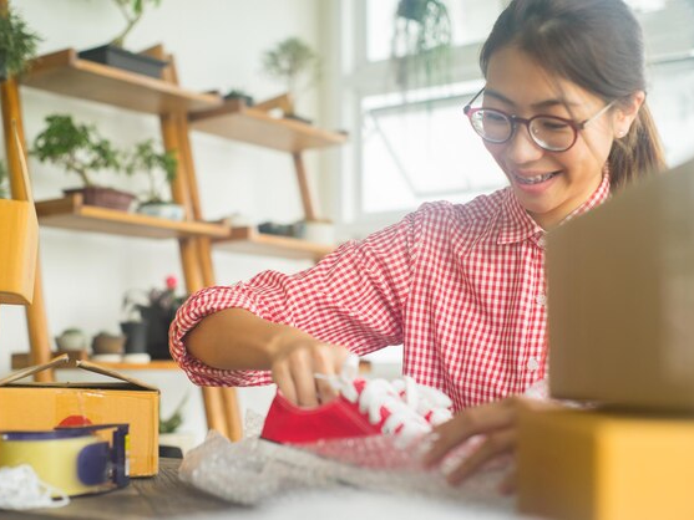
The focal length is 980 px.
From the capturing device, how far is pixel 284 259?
405 cm

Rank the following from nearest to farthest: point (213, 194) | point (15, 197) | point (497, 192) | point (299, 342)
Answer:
point (299, 342) → point (497, 192) → point (15, 197) → point (213, 194)

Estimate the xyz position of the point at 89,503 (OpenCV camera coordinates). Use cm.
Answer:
(-23, 22, 88)

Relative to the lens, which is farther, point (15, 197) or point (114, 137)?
point (114, 137)

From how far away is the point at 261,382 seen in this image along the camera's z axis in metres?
1.39

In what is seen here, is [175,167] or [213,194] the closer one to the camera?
[175,167]

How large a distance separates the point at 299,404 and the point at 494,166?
3.13m

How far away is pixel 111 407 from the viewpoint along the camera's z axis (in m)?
1.10

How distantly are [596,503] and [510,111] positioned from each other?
0.81 metres

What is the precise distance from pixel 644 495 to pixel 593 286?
162mm

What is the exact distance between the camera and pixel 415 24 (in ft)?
12.4

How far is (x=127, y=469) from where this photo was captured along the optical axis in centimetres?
99

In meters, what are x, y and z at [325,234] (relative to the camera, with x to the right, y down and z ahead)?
(-0.08, -0.10, 3.81)

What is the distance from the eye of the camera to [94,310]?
3.33m

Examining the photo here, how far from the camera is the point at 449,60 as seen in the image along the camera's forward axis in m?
3.74

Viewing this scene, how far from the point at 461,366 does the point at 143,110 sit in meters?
2.29

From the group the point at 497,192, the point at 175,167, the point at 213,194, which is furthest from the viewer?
the point at 213,194

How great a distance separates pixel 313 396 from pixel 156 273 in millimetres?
2779

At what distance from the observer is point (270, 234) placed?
364cm

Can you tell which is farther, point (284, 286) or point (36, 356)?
point (36, 356)

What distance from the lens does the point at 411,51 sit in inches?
150

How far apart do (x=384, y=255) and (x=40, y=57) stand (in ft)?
6.19

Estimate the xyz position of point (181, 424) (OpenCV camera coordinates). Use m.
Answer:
(-0.58, 0.58, 3.42)
